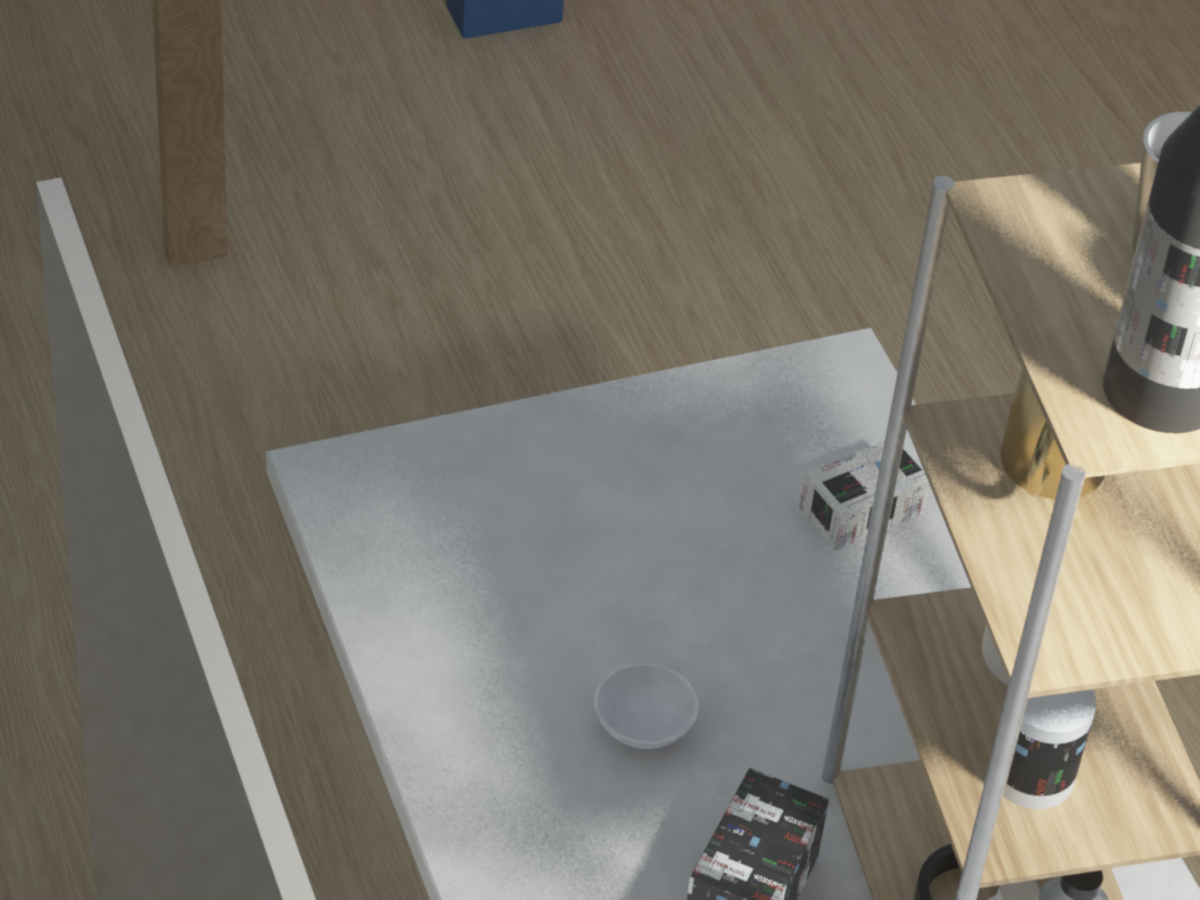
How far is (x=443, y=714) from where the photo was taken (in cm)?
254.3

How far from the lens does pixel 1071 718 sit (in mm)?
2177

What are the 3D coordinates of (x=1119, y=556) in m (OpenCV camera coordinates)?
(0.356, 0.073, 2.130)

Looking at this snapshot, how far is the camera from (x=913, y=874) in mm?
2454

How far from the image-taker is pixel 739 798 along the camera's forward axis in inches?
94.68

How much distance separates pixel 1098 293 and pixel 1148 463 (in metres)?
0.151

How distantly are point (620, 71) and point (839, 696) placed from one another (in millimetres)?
1808

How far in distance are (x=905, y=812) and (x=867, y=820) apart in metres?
0.033

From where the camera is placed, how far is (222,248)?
3789 mm

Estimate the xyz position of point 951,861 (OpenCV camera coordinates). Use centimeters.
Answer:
(27.7, 32.4, 245.0)

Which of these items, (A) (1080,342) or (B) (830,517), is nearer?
(A) (1080,342)

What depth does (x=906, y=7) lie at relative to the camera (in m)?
4.242

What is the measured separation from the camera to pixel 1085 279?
2009 mm

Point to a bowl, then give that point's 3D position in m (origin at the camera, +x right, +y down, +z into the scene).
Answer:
(646, 705), at (0.038, 0.210, 2.558)

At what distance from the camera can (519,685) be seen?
256.9 cm

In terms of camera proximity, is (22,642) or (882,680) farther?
(22,642)

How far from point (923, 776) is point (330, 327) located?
1406 mm

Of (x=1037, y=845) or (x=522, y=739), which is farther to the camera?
(x=522, y=739)
